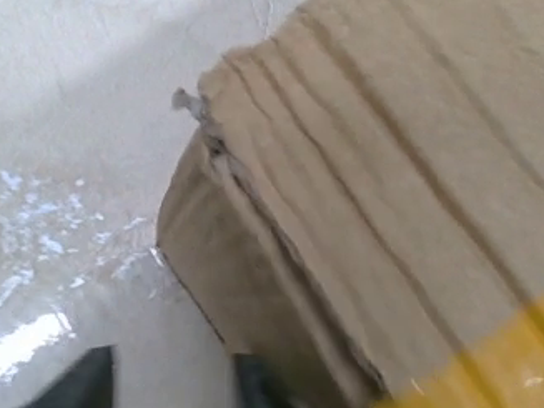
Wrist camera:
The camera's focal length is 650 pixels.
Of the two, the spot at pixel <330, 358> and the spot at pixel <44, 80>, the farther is the spot at pixel <44, 80>.
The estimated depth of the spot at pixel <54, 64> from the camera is 271 mm.
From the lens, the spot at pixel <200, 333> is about 261 mm away.
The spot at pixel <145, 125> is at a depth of 273 mm.
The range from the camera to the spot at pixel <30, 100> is 267 mm.
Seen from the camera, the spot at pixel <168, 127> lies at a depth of 274 mm.
